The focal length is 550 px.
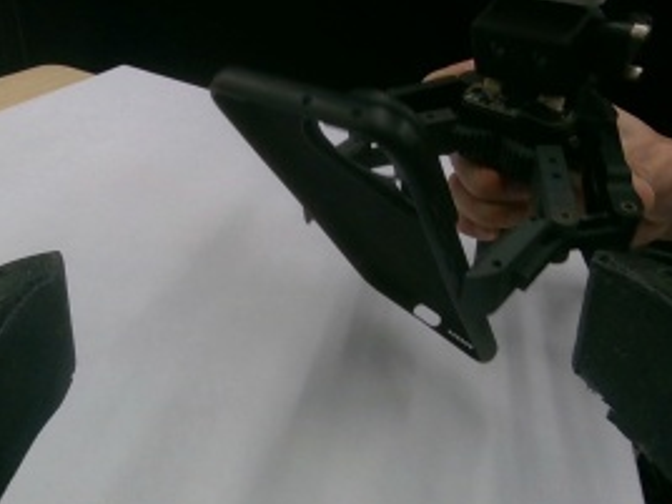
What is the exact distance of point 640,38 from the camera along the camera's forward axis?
0.687 ft

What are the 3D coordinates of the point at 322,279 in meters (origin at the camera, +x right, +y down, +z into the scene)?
(-0.010, 0.017, 0.343)

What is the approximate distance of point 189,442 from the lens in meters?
0.227

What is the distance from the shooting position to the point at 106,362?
0.818 ft

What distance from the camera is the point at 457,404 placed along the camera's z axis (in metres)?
0.285

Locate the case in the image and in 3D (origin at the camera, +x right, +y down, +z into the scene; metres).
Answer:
[362,204], at (0.009, -0.017, 0.199)

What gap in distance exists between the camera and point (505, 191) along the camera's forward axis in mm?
264

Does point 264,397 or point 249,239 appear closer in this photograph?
point 264,397

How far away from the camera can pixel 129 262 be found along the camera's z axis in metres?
0.313

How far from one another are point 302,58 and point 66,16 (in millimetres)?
625

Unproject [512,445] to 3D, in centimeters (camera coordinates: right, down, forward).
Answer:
(8.2, 9.2, 27.2)

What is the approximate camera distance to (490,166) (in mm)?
261

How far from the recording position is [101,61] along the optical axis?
3.969ft

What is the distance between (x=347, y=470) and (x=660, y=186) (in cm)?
19.4

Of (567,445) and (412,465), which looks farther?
(567,445)

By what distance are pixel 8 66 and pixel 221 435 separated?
1.457 meters

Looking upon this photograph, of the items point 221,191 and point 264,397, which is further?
point 221,191

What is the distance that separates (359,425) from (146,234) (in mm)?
181
